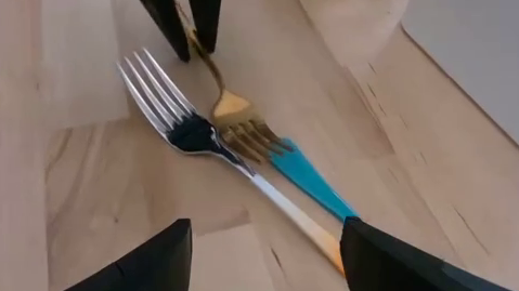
1. From the tips of the fingers, how far is it to the silver fork @ (182, 127)?
10.2 cm.
2. What two moves in the plane normal to the approach direction would put the TCP in line with the gold fork @ (247, 134)?
Left: 0.5 cm / up: 0.7 cm.
3. Determine if the end effector, advanced 12 cm along its pointing direction, would still be short of the gold fork @ (247, 134).
No.
